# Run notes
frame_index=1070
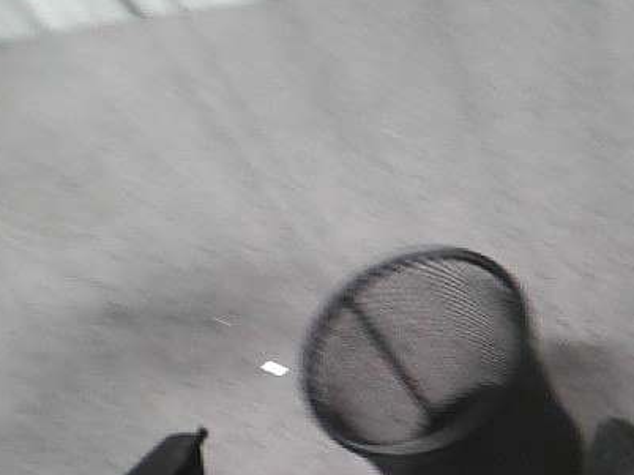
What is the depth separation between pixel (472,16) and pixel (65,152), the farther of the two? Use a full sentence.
The depth gap between pixel (472,16) and the farther pixel (65,152) is 14.4 cm.
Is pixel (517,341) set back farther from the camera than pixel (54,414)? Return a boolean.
false
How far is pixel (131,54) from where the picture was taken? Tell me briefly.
Pixel (131,54) sits 82.4 cm from the camera.
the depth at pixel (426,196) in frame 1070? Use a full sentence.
The distance from the camera to pixel (426,196) in frame 1070 is 47.6 cm.
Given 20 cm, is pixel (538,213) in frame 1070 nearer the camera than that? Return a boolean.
false
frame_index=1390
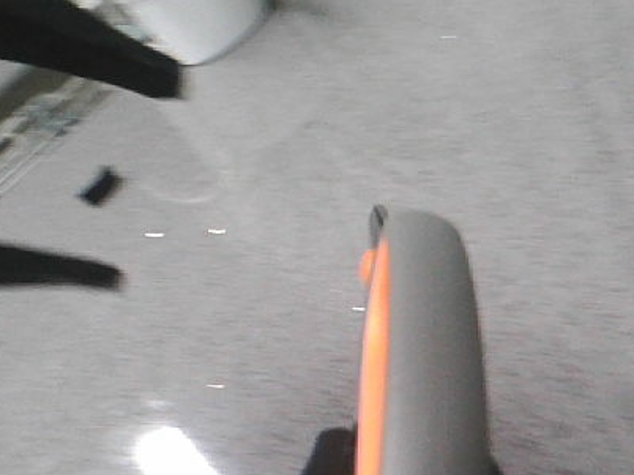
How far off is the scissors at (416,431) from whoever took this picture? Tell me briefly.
The scene depth at the scissors at (416,431) is 6.8 cm.
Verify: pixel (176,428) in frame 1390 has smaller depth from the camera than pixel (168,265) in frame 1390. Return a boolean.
true
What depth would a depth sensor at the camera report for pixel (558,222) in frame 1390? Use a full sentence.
The camera sees pixel (558,222) in frame 1390 at a depth of 46.7 cm.
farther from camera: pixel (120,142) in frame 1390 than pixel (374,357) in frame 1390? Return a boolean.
true
